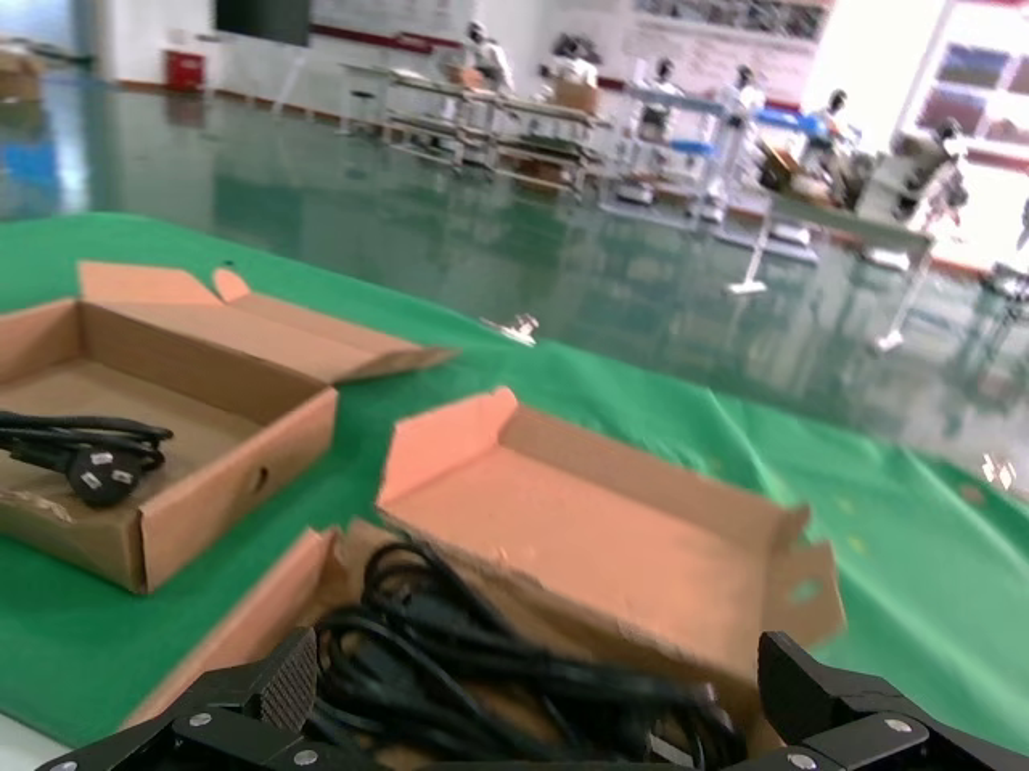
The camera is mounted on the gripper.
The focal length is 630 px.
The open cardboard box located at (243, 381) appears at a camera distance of 47.8 centimeters.
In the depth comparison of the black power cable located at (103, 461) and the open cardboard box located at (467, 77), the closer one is the black power cable.
